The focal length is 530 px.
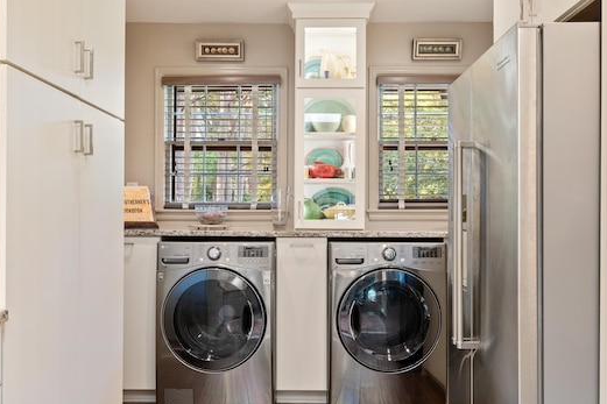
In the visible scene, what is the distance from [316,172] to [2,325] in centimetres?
238

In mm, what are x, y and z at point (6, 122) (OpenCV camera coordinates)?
(-680, -181, 1212)

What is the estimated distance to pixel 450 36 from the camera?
3.75 m

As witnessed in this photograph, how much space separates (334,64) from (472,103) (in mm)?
1736

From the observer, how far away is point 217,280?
2.91 m

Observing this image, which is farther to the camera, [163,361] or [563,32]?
[163,361]

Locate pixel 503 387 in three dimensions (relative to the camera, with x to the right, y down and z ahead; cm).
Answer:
(57, 53, 150)

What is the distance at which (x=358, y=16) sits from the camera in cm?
337

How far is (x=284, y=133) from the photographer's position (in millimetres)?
3777

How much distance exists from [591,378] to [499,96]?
2.66 feet

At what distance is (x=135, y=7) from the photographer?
11.6 feet

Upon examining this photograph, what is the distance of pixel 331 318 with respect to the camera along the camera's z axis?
2937 millimetres

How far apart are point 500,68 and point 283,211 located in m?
2.19

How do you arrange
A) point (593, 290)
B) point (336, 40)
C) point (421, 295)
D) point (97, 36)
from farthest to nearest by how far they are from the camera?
point (336, 40), point (421, 295), point (97, 36), point (593, 290)

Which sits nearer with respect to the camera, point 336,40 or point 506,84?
point 506,84

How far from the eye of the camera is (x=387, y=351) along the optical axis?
115 inches

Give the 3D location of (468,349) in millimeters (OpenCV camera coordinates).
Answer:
(572, 512, 1818)

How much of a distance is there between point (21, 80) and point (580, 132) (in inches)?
55.6

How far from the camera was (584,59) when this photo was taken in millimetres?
1385

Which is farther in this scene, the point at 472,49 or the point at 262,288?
the point at 472,49

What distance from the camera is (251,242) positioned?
2.95m

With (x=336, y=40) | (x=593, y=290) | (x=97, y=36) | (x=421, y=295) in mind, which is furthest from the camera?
(x=336, y=40)

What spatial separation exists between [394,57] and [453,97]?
178 cm
